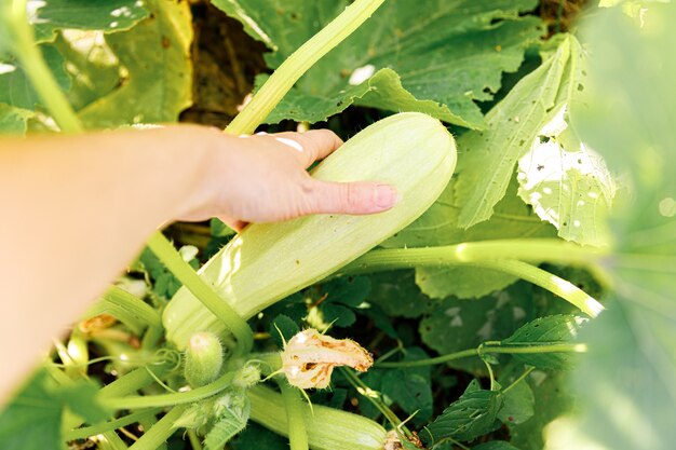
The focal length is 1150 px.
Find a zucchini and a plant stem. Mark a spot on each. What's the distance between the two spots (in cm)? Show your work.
Zucchini: at (323, 235), depth ≈ 83.3 cm
Plant stem: at (494, 261), depth ≈ 85.6 cm
Offset across the image ≈ 12.8 cm
Depth offset = 85.6 - 83.3 = 2.3 cm
Distance = √(offset across the image² + depth offset²) = √(12.8² + 2.3²) = 13.0 cm
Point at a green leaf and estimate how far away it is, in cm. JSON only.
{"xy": [512, 133], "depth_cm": 94.5}
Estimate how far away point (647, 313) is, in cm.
64.2
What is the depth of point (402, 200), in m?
0.824
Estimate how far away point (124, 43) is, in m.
1.099
